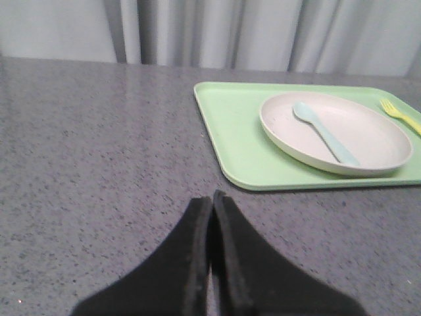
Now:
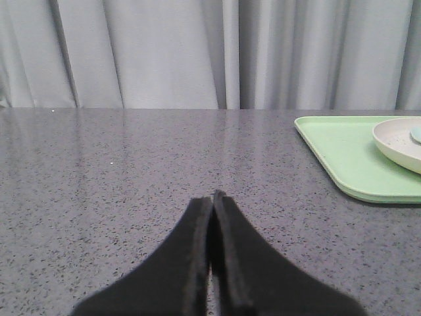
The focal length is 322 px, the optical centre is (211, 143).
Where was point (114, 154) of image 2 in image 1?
out of view
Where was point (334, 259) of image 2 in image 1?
hidden
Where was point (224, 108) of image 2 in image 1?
[123, 61]
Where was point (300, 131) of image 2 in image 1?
[197, 102]
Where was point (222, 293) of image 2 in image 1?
on the gripper
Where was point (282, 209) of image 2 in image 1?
[172, 201]
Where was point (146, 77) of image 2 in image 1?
[25, 20]
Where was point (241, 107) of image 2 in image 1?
[143, 61]
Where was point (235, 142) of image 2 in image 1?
[133, 113]
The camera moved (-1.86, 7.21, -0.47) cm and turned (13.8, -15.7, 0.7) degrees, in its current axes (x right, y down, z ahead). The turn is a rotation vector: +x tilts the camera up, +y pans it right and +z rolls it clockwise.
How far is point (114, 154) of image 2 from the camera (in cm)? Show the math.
Same point in image 1: out of view, so can't triangulate
Estimated depth ≈ 43.3 cm
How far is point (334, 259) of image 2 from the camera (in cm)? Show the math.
Same point in image 1: hidden, so can't triangulate
Estimated depth ≈ 23.7 cm
